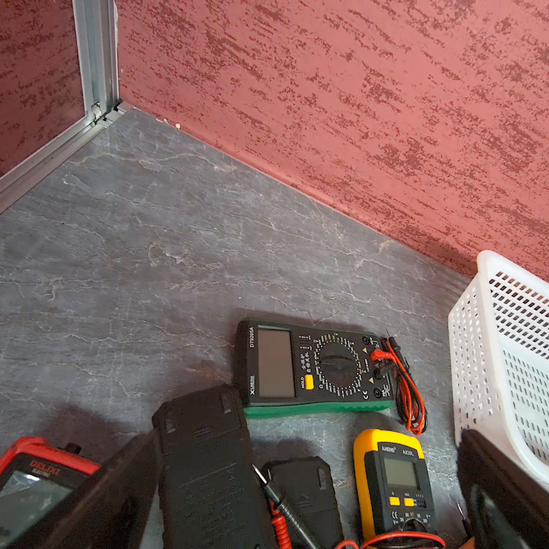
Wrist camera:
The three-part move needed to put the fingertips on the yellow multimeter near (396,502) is 7.5 cm right, 18.9 cm down and 8.7 cm forward.
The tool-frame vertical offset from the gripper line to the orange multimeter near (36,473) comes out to 8.8 cm down.
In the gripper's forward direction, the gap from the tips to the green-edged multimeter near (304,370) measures 16.7 cm.
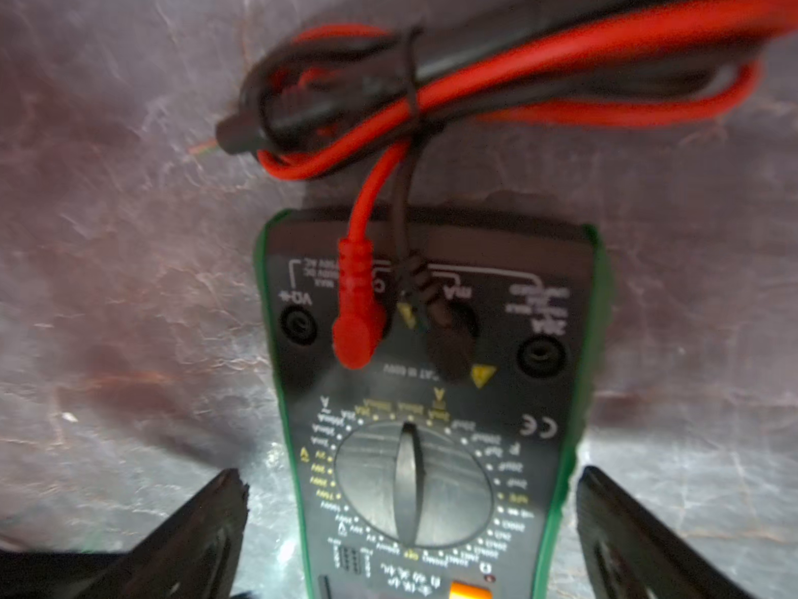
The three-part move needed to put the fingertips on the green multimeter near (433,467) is 0.7 cm right, 0.9 cm up and 0.0 cm forward.
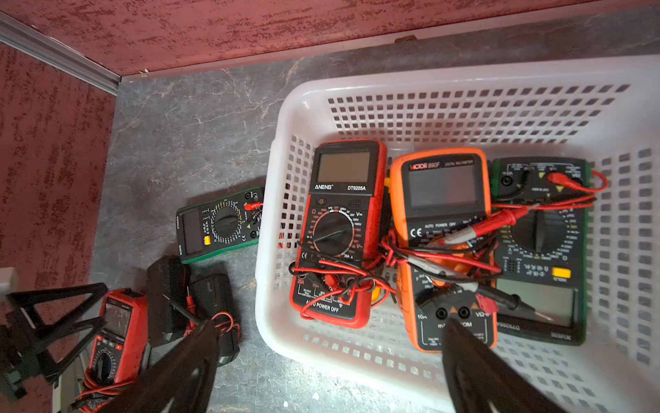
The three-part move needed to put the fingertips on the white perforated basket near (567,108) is 21.8 cm right, 6.5 cm up and 16.2 cm forward.
